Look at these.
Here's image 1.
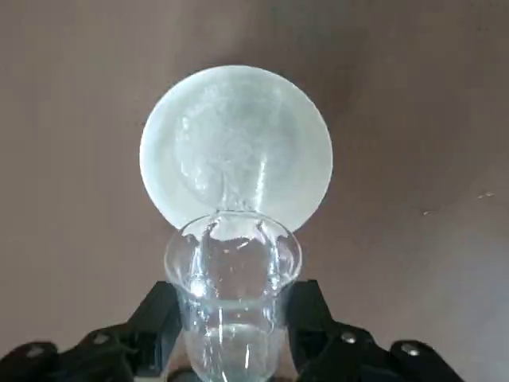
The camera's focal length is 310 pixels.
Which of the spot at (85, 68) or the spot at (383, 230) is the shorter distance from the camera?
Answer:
The spot at (85, 68).
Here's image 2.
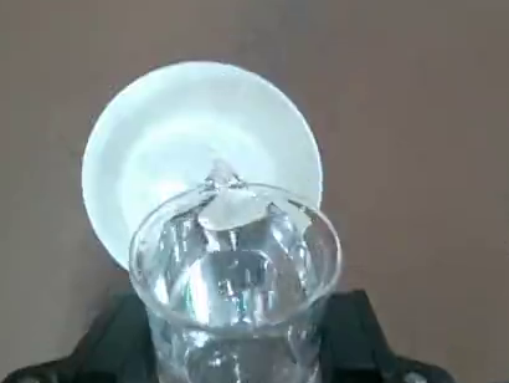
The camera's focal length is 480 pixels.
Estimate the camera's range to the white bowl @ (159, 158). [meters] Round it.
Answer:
0.27 m.
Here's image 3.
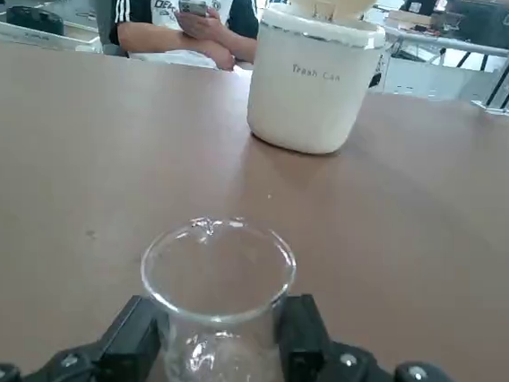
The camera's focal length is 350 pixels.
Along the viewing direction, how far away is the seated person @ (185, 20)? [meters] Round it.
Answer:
1.02 m.
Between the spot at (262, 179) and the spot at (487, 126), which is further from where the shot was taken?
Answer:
The spot at (487, 126).
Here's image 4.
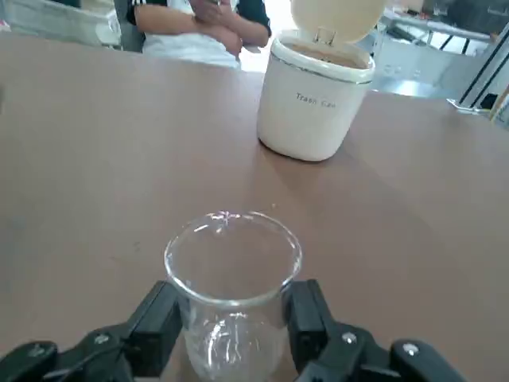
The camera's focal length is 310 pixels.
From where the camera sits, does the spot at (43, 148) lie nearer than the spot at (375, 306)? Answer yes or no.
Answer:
No.
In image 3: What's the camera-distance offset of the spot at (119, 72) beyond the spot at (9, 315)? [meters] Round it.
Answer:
0.37 m.
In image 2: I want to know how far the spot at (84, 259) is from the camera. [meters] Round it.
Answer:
0.27 m.
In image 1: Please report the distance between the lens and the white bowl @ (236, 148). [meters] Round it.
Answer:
0.21 m.
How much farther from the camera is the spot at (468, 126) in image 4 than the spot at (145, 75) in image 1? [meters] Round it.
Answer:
0.47 m.
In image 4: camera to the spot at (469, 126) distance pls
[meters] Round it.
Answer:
0.68 m.
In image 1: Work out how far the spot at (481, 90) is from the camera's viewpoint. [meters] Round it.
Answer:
0.22 m.
